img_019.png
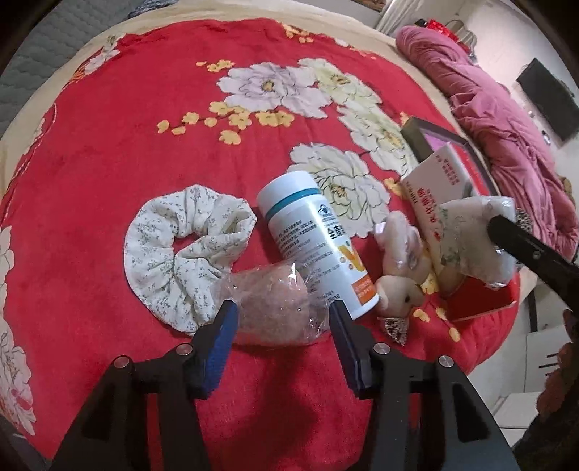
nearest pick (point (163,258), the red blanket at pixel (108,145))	point (163,258)
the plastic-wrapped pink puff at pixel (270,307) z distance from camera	11.9 cm
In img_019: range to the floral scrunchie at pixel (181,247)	14.6 cm
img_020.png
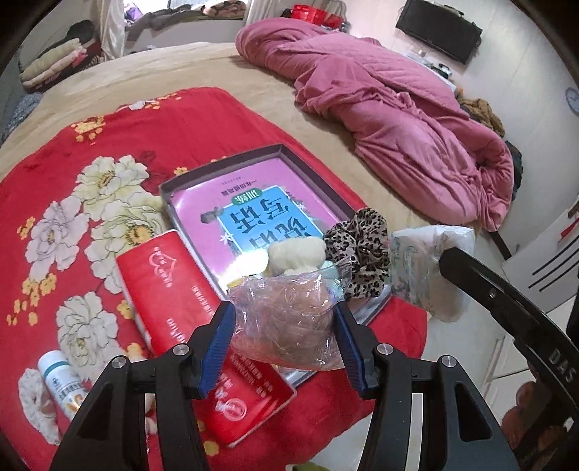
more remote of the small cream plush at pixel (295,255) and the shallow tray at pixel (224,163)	the shallow tray
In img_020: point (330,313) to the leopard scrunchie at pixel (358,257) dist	15.6 cm
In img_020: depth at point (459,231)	10.4 cm
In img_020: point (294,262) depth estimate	22.2 cm
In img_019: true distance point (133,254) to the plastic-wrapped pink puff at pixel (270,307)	10.0 cm
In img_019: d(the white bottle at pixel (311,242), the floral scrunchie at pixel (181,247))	9.1 cm
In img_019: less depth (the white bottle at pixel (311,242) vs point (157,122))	the white bottle at pixel (311,242)
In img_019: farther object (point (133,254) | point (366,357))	point (133,254)
